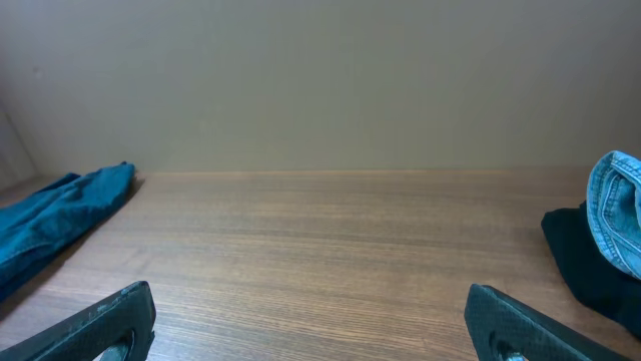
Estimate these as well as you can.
remaining TCP advance to the jeans @ (615, 175), in mm? Return JSON. Answer: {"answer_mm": 189}
Would a move to the left bring the gripper in line with the jeans @ (615, 175)? Return JSON. Answer: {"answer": false}
